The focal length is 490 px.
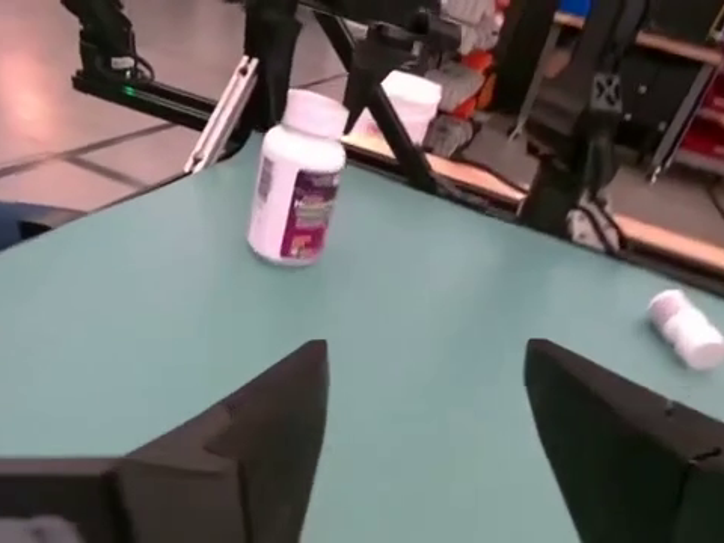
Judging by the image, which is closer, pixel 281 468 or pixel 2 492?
pixel 2 492

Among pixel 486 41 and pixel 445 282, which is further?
pixel 486 41

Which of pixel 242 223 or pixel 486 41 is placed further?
pixel 486 41

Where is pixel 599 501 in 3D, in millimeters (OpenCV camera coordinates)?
(38, 36, 76)

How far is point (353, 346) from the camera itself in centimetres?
34.5

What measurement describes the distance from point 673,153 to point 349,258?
422.5 cm

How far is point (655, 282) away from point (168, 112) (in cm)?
61.4

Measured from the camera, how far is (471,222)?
1.749 feet

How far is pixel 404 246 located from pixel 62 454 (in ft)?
1.04

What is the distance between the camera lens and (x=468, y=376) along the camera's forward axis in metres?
0.34

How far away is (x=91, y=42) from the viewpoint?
25.15 inches

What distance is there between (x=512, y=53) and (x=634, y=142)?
125.1 centimetres

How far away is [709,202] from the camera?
11.549 feet

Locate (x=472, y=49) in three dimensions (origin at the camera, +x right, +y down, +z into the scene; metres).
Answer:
(0.561, -1.122, 2.452)

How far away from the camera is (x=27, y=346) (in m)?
0.29

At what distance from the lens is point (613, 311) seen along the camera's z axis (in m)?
0.44

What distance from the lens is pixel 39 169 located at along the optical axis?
213.6 cm
